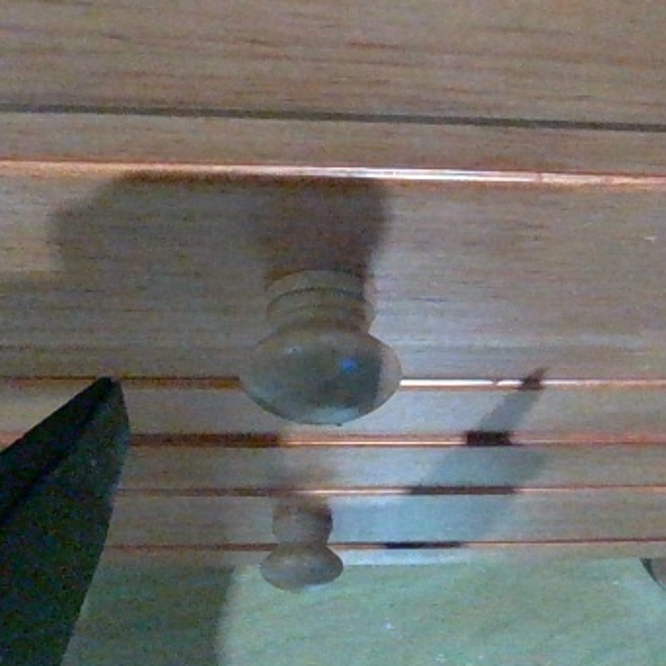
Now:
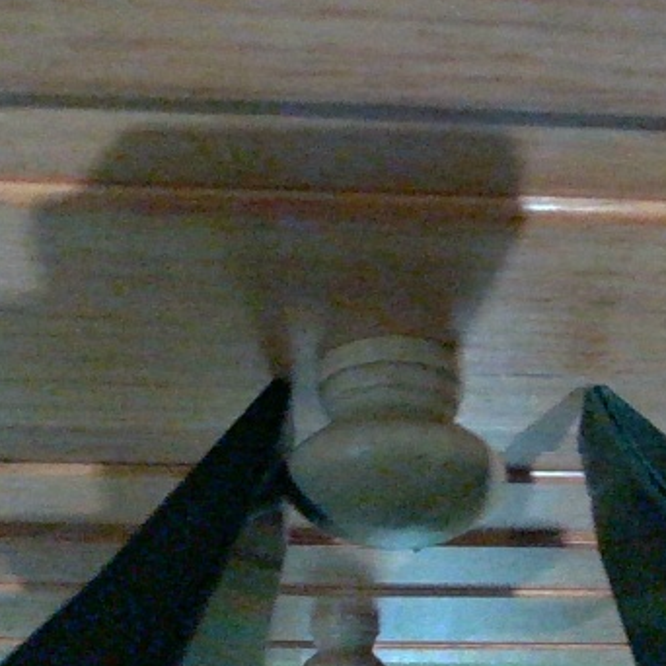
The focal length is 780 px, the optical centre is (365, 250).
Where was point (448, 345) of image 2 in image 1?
[360, 276]
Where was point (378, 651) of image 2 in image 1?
[334, 547]
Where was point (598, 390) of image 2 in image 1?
on the gripper
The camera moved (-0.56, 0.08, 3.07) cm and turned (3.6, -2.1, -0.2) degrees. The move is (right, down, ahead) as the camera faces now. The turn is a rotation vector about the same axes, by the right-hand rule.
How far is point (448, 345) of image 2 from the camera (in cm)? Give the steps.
Match in image 1: (360, 276)
Lens distortion: small
With the camera's turn undone = (360, 276) rotated by (-3.6, 2.1, 0.2) degrees = (388, 325)
Parallax in x = 388 - 448 = -60 px
Pixels from centre = 388 - 365 = 23 px
Depth = (focal length * move right - pixels from centre * move ahead) / parallax = (780 * (-0.56) - 23 * 3.07) / (-60) = (-436.8 - 70.61) / (-60) = -507.41 / (-60) = 8.5 cm
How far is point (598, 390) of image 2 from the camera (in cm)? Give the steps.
Match in image 1: it moves with the camera, so can't triangulate
Depth by eye: about 9.5 cm
